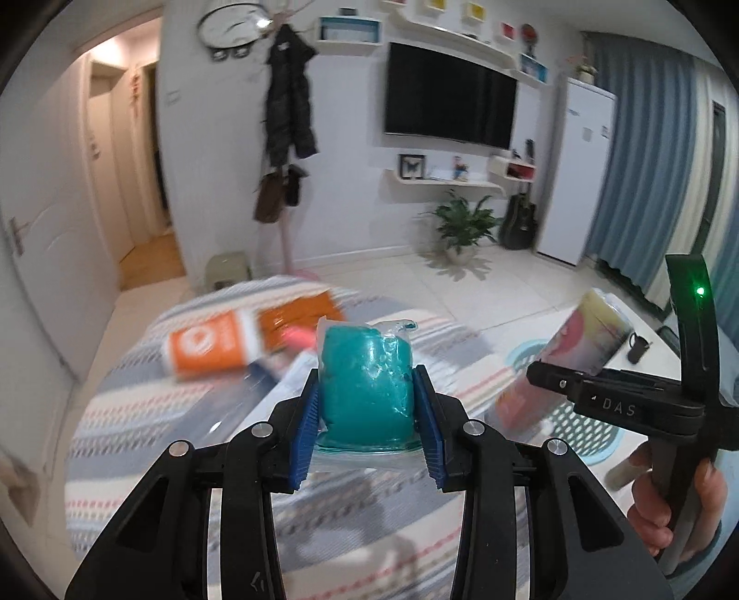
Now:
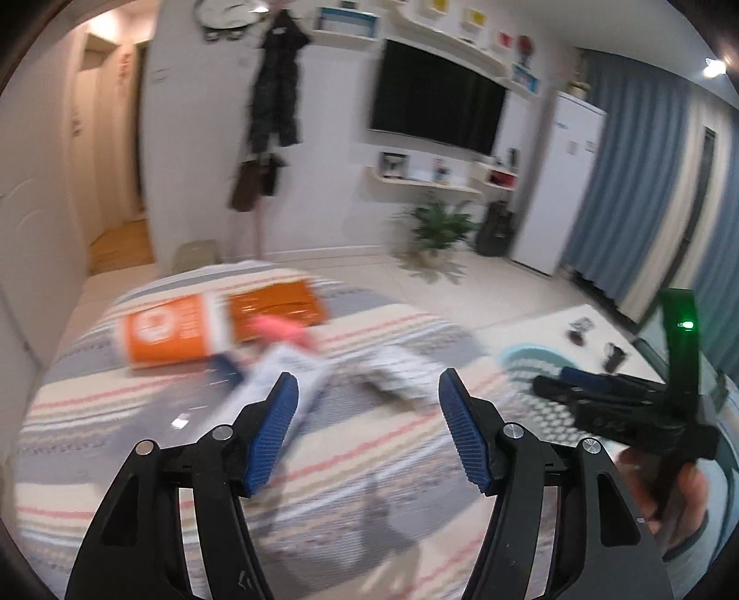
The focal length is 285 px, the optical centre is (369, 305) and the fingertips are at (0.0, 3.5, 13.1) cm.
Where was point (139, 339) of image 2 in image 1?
[184, 353]
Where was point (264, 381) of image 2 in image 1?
[294, 384]
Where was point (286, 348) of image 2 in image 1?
[313, 354]
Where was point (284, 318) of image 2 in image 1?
[311, 328]
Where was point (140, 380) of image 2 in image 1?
[185, 387]
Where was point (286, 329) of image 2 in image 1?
[312, 338]
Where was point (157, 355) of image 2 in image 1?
[199, 366]
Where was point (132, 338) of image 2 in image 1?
[178, 352]
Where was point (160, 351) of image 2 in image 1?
[202, 363]
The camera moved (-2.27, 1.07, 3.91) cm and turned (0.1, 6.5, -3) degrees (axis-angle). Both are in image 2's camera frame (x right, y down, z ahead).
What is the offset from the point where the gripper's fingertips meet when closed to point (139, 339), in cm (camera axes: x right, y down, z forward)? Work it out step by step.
In image 1: (184, 353)
Lens distortion: too large to triangulate
Estimated depth ≈ 19.4 cm
Right of the camera ≈ -20.8 cm
Down from the camera ≈ 3.0 cm
From the fingertips = (right, down, depth) − fingertips = (-20.8, 3.0, 19.4) − (0.0, 3.5, 13.1) = (-20.8, -0.5, 6.3) cm
Between the fingers? no
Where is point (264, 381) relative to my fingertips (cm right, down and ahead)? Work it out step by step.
In image 1: (294, 384)
Lens distortion: too large to triangulate
Estimated depth ≈ 20.7 cm
Right of the camera ≈ -8.2 cm
Down from the camera ≈ 5.9 cm
From the fingertips = (right, down, depth) − fingertips = (-8.2, 5.9, 20.7) − (0.0, 3.5, 13.1) = (-8.2, 2.4, 7.6) cm
Between the fingers? no
